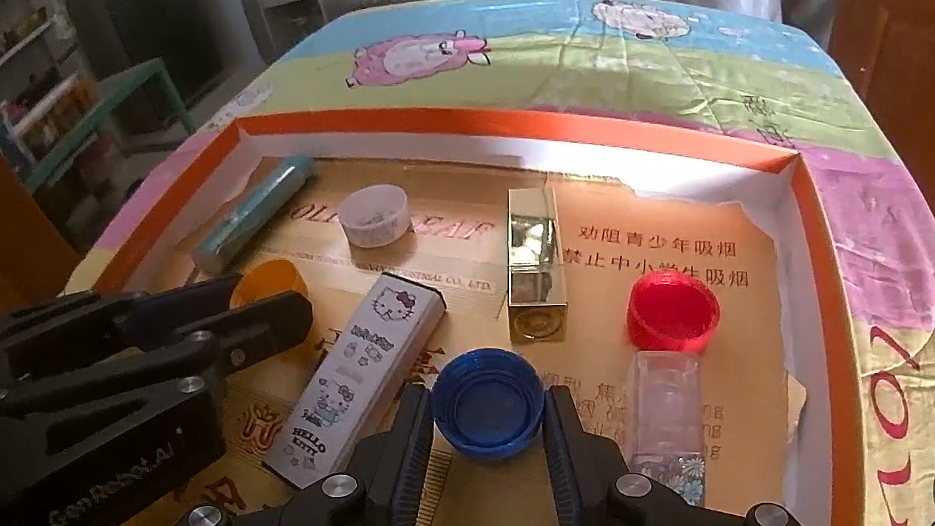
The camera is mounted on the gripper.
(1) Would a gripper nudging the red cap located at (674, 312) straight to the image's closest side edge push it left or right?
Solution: right
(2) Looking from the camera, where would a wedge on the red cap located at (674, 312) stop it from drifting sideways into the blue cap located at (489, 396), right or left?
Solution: left
